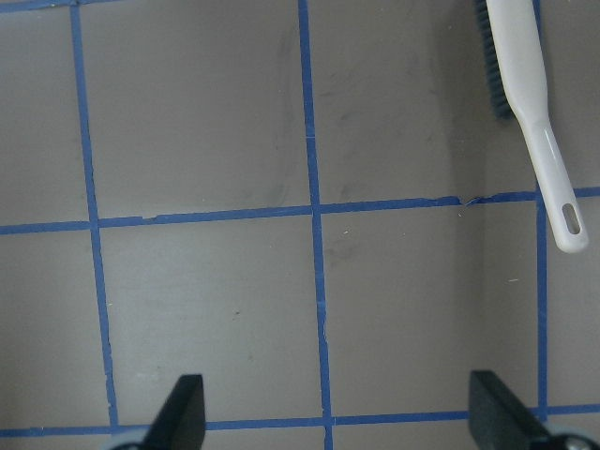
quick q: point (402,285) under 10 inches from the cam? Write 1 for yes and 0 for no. 0
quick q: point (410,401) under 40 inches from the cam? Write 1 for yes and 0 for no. 1
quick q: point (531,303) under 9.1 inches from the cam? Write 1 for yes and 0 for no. 0
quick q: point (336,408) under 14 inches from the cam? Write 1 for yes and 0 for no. 0
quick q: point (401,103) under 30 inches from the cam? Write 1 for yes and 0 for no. 1
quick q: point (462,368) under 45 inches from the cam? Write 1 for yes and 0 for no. 1
